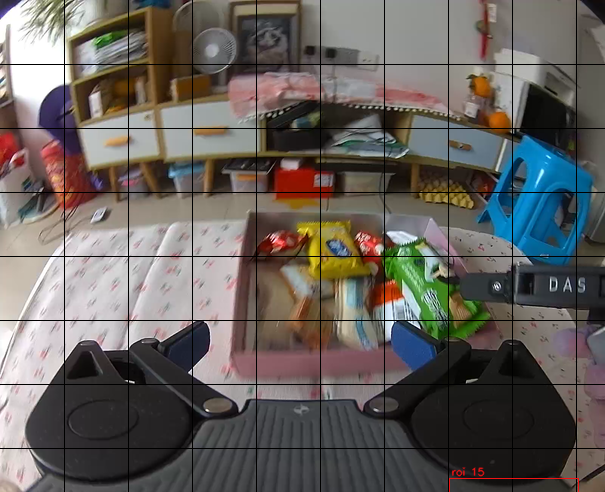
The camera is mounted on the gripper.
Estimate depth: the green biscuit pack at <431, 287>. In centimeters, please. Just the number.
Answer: 22
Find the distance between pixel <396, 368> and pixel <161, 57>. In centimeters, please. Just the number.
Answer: 113
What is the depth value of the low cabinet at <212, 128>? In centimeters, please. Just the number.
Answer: 88
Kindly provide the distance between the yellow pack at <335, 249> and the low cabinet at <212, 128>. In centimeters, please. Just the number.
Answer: 81
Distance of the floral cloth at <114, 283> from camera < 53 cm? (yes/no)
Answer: Yes
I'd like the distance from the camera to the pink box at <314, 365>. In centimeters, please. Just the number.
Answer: 21
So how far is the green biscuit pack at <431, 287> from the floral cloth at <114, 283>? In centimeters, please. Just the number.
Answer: 35
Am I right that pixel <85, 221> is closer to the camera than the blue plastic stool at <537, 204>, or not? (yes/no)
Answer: No
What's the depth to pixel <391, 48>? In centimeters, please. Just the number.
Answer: 93
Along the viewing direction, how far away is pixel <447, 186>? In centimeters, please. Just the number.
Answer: 121
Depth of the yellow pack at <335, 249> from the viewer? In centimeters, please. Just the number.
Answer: 30
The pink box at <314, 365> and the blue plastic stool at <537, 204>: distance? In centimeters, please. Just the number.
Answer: 94
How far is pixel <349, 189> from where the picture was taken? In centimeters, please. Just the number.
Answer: 111
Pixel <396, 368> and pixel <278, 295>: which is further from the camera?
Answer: pixel <278, 295>
